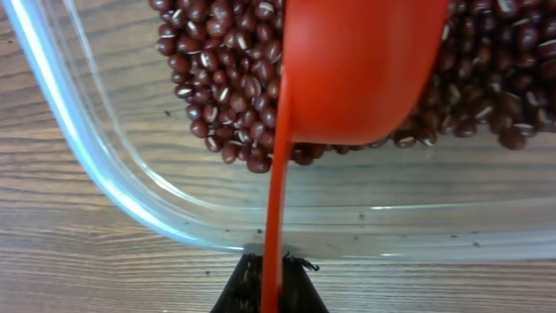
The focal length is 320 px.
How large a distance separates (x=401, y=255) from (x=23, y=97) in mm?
217

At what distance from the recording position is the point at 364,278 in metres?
0.183

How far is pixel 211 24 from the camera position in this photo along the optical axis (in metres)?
0.104

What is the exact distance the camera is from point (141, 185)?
179 millimetres

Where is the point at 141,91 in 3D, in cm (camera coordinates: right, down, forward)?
(-6.6, -3.2, 15.5)

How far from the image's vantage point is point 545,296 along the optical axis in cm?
16.6

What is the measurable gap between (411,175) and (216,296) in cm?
14.4

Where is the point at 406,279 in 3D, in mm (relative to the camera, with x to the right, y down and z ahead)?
(70, 67, 178)

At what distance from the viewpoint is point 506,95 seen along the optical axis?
94mm

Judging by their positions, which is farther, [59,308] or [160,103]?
[59,308]

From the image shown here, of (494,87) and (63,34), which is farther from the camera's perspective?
(63,34)

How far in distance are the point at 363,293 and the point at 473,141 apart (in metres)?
0.105

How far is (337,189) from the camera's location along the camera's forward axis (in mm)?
160

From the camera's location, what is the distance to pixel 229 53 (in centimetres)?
10.7

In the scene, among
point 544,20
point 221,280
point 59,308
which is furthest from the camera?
point 59,308

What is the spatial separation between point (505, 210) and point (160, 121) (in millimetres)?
169

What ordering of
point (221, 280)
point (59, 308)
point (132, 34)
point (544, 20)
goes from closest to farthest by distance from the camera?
point (544, 20) < point (132, 34) < point (221, 280) < point (59, 308)

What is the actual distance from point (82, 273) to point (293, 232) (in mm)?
160

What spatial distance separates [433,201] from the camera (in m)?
0.154

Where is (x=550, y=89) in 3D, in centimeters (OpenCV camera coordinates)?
(7.6, -1.9, 8.9)

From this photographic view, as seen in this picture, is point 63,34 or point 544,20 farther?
point 63,34

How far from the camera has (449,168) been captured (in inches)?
5.72

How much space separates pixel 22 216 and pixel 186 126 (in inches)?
5.70
